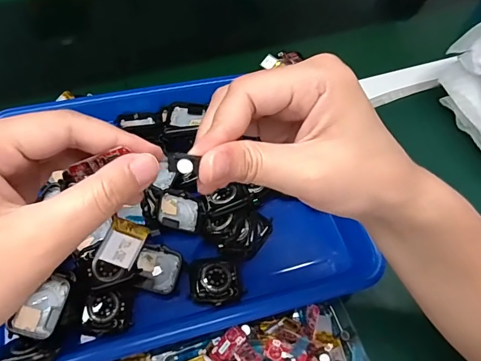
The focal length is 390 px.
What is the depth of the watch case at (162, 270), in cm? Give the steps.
Opposite edges: (159, 245), (159, 294)
Physical span ≈ 4.1 cm
Span in the image = 294 - 245 = 49 px
Distance = focal length × physical span / span in the image = 390 × 4.1 / 49 = 32.6 cm
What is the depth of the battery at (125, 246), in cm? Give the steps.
Opposite edges: (131, 221), (113, 265)
Physical span ≈ 2.2 cm
Span in the image = √((131 - 113)² + (265 - 221)²) = 48 px
Distance = focal length × physical span / span in the image = 390 × 2.2 / 48 = 17.9 cm
